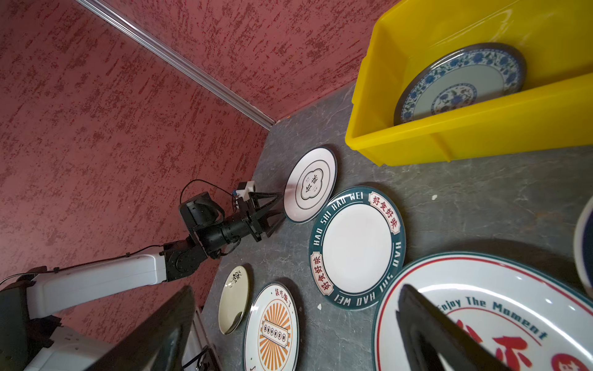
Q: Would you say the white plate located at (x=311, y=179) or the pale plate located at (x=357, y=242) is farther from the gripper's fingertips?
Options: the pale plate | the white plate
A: the white plate
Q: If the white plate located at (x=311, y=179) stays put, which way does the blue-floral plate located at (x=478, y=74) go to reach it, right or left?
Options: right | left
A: left
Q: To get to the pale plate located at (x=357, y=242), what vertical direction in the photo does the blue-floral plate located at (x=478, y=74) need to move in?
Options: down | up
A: down
